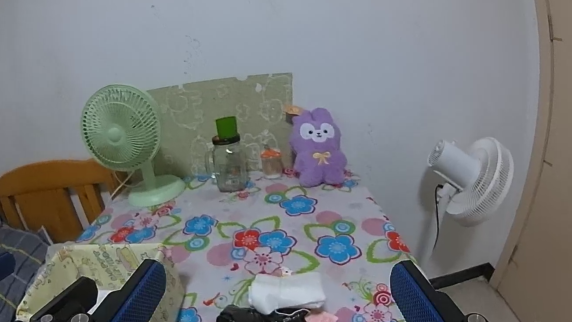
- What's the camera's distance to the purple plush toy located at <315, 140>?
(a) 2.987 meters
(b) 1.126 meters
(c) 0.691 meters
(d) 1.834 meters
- (c) 0.691 meters
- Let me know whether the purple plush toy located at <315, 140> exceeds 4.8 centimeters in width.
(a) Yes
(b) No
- (a) Yes
